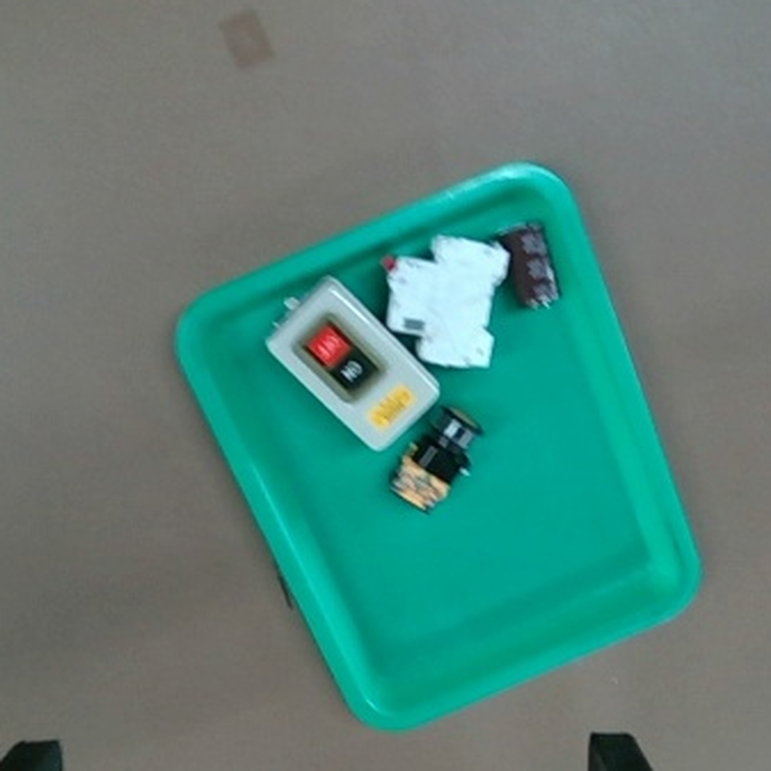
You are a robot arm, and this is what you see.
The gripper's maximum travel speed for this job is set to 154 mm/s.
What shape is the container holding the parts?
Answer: Rectangle with rounded corners
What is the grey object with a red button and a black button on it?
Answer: It is an on/off push-button switch box.
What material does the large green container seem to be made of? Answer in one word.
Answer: Plastic
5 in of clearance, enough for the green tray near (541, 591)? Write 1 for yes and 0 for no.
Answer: 0
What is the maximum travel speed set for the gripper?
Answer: 154 mm/s
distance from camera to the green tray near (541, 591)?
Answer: 24.9 in from the camera.
